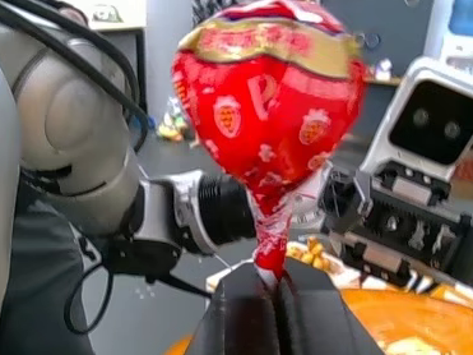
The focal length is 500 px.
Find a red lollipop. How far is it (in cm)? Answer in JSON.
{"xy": [269, 74], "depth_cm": 7.5}
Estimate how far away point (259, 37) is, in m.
0.08
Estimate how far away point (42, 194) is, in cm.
32.6
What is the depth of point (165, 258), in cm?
38.6
